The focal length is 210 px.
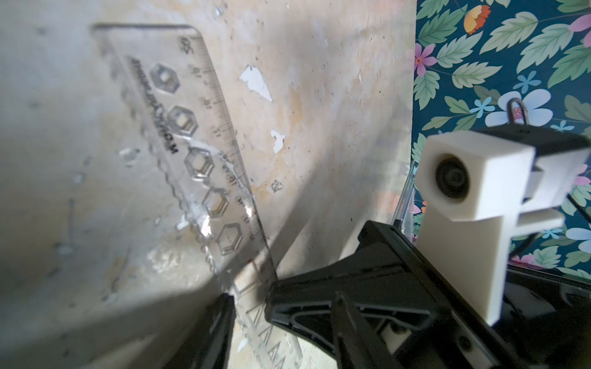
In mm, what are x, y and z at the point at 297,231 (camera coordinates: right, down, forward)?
(8, 27, 129)

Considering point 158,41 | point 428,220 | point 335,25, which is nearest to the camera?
point 158,41

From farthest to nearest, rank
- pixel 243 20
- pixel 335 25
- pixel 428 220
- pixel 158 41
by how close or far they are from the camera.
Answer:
1. pixel 335 25
2. pixel 428 220
3. pixel 243 20
4. pixel 158 41

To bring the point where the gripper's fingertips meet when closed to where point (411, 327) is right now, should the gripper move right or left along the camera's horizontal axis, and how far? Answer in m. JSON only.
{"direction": "right", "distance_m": 0.059}

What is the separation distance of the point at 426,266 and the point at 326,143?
0.306 feet

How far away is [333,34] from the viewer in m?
0.141

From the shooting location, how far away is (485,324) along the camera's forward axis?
9.3 cm

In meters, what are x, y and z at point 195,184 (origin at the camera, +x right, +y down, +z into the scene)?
(-0.033, 0.000, 0.075)

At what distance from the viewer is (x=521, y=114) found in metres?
0.413

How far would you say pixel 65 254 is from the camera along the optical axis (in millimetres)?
51

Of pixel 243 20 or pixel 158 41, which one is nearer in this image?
pixel 158 41

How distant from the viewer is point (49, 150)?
0.156 feet

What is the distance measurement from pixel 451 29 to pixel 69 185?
60.4 centimetres

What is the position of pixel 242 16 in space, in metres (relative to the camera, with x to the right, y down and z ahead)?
(-0.017, -0.064, 0.083)

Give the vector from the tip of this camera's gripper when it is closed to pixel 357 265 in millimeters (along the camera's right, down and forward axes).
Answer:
(41, -8, 21)

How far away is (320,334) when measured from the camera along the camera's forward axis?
0.111 metres

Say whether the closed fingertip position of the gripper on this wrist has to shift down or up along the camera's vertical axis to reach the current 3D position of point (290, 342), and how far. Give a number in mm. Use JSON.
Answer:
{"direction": "down", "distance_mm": 48}

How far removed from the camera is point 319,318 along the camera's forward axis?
0.111m

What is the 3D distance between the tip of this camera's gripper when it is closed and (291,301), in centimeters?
0.8

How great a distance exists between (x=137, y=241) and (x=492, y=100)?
616 mm

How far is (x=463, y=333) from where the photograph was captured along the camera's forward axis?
0.306 ft

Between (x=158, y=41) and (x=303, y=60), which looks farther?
(x=303, y=60)

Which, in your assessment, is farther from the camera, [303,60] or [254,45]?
[303,60]

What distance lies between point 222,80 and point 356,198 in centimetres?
16.9

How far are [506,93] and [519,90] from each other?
17mm

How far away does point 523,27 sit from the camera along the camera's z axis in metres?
0.364

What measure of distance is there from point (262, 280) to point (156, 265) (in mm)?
56
